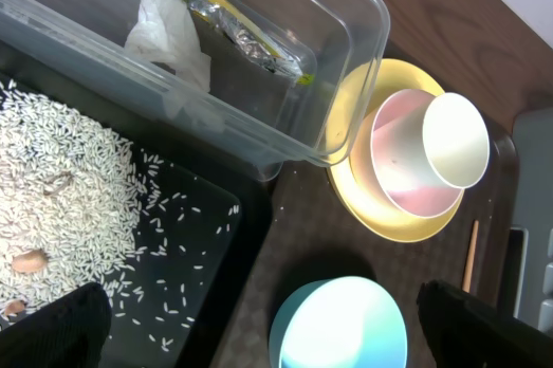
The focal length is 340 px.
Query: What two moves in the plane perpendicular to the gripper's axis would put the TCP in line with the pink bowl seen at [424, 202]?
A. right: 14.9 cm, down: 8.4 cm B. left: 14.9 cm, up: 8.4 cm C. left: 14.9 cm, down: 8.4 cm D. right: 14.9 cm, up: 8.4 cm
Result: A
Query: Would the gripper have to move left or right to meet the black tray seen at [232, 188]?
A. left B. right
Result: A
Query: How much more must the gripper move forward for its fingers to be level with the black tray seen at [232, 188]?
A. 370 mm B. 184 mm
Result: B
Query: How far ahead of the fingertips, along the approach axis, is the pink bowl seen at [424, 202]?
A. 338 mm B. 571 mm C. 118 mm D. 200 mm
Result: D
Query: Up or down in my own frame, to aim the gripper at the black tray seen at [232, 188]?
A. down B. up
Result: A
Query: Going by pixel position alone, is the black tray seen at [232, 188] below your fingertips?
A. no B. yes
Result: A
